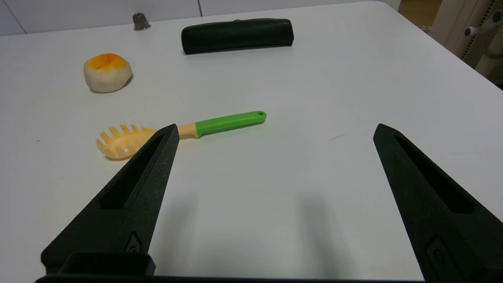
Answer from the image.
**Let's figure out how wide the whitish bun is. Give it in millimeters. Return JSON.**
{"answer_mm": 66}

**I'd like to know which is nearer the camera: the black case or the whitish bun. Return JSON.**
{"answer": "whitish bun"}

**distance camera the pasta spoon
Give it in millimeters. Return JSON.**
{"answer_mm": 298}

